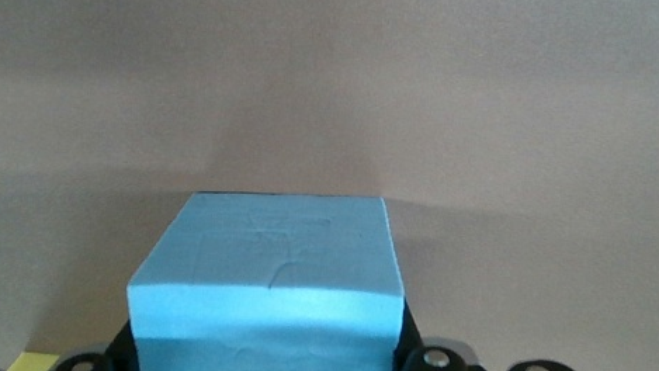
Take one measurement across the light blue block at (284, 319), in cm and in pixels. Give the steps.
Actual span ≈ 5.8 cm
Endpoints: (131, 319), (401, 319)
Span in the image = 401 - 131 = 270 px
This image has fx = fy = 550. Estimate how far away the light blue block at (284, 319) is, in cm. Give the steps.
Distance from the camera = focal length * actual span / span in the image = 550 * 5.8 / 270 = 11.8 cm
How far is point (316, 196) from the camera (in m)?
0.170
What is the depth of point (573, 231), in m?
0.170
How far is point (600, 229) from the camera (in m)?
0.170
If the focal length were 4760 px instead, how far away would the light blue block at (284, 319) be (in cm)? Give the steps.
Distance from the camera = focal length * actual span / span in the image = 4760 * 5.8 / 270 = 102.3 cm
